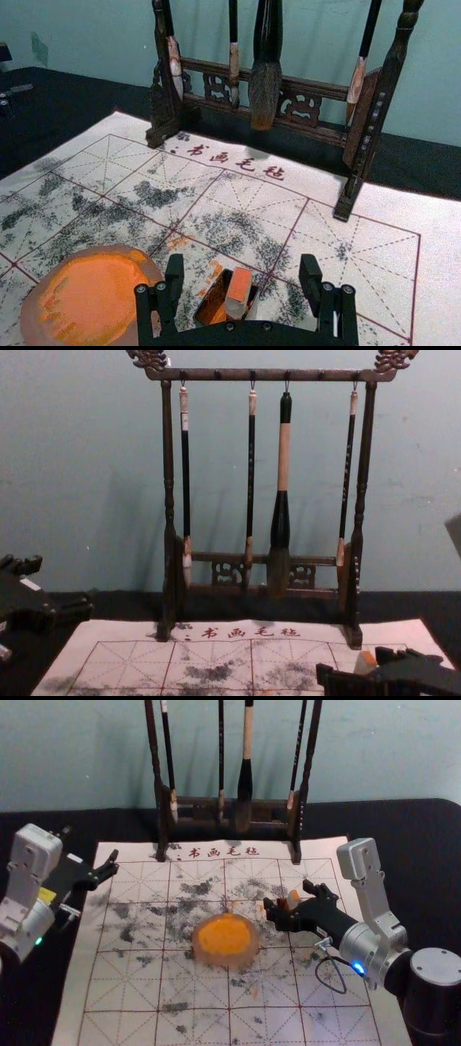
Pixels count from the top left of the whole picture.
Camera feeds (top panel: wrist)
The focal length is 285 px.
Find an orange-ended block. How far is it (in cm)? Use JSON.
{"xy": [238, 285], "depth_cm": 14.2}
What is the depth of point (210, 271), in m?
0.23
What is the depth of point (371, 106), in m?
0.24
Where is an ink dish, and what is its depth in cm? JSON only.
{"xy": [90, 296], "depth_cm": 20.6}
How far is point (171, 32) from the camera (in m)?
0.31
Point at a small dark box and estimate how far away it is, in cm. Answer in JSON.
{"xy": [208, 308], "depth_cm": 18.0}
